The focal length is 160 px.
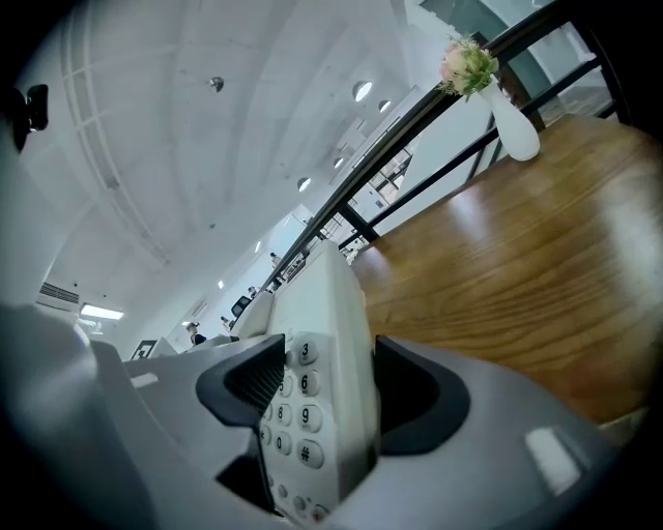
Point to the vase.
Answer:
(516, 128)

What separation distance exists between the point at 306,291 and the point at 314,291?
11 mm

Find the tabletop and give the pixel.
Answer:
[518,270]

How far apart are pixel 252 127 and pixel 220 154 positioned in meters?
1.031

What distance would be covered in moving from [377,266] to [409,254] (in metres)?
0.164

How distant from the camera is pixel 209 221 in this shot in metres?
3.959

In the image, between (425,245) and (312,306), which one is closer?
(312,306)

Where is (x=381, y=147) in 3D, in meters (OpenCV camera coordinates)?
(0.231, -0.511, 0.577)

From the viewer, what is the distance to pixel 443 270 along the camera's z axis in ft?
1.076

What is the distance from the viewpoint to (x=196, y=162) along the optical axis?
8.375ft

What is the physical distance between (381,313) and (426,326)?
0.154 meters

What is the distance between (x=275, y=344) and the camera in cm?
8.1

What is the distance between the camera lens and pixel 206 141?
94.17 inches

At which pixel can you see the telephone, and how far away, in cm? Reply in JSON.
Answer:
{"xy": [333, 310], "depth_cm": 9.7}

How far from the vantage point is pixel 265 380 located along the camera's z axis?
69 mm

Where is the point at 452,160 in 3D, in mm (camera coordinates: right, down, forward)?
(525, -439, 495)

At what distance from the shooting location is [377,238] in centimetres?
87.3

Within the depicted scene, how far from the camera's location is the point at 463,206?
39.2 cm

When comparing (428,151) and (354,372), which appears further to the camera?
(428,151)
